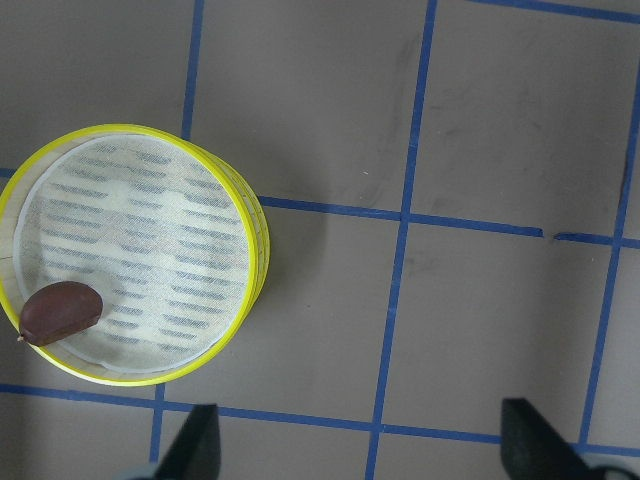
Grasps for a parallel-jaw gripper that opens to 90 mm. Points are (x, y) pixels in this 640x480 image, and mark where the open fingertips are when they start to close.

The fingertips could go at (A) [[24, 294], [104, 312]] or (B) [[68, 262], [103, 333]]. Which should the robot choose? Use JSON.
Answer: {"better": "A", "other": "slips"}

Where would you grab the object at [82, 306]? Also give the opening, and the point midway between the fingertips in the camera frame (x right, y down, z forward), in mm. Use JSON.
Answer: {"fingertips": [[45, 273], [82, 343]], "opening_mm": 67, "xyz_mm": [-220, 60, 387]}

